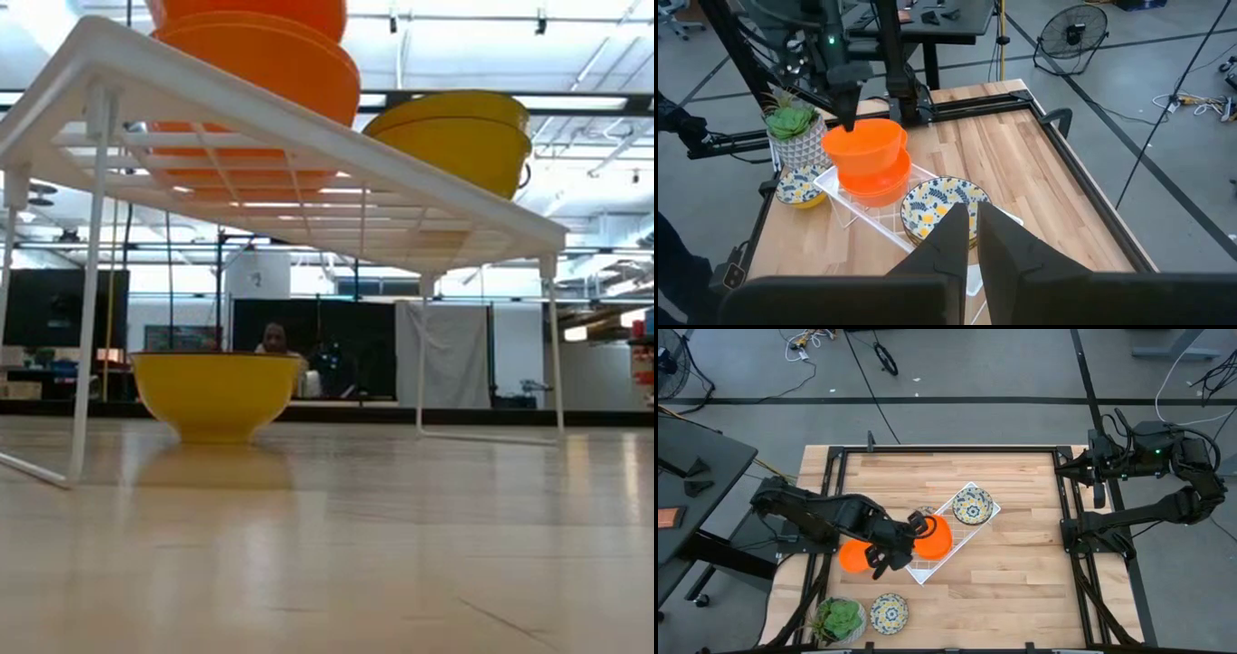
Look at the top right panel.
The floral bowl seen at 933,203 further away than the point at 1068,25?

no

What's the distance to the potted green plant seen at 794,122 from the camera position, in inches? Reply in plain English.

The depth of the potted green plant seen at 794,122 is 26.4 inches.

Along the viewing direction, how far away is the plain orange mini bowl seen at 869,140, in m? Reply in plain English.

The z-distance from the camera to the plain orange mini bowl seen at 869,140 is 0.474 metres.

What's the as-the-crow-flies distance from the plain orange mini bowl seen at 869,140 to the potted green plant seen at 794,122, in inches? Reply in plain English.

From the plain orange mini bowl seen at 869,140 to the potted green plant seen at 794,122 it is 12.0 inches.

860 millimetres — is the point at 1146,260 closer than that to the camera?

yes

